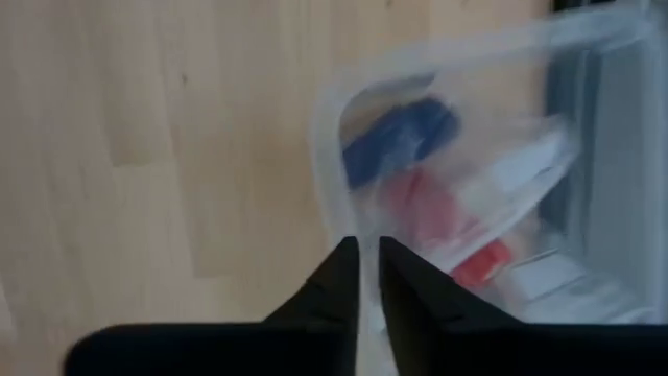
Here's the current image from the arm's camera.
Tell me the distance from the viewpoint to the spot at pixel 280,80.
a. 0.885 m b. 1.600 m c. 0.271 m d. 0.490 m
c
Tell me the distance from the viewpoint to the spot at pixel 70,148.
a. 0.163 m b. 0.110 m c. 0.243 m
c
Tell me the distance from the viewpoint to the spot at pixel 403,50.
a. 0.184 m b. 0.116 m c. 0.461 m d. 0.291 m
d
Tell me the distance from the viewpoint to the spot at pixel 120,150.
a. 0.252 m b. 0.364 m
a
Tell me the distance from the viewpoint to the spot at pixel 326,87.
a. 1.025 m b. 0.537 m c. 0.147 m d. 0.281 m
d
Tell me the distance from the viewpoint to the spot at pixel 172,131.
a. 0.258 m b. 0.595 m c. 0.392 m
a
